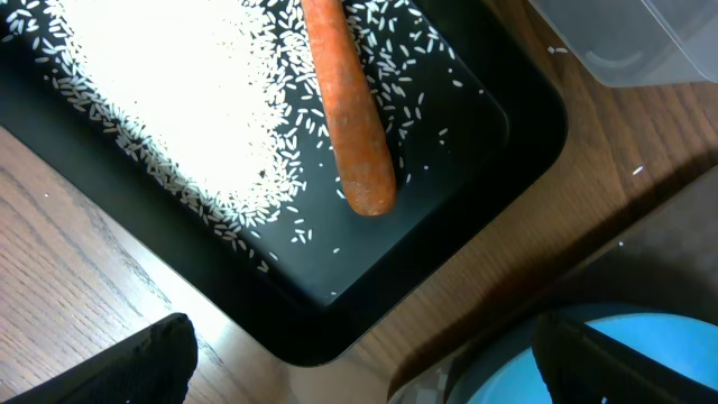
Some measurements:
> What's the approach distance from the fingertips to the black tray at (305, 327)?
In the gripper's forward direction, the gap from the tips to the black tray measures 9.1cm.
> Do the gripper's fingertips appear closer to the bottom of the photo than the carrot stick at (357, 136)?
Yes.
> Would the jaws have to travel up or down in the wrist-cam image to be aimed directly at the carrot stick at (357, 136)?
Judging by the wrist camera, the tool tip reaches alignment with the carrot stick by moving up.
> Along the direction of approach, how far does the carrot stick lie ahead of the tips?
Moving straight along its axis, the tool tip reaches the level of the carrot stick after 10.5cm.
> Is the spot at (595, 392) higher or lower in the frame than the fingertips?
In the frame, the spot at (595, 392) appears lower than the fingertips.
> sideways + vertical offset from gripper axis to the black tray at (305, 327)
To center the black tray at (305, 327) on the tool axis, the gripper moves 3.3cm to the left and 8.9cm down.
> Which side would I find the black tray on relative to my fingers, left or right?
From the hand's current position, the black tray is to the left.
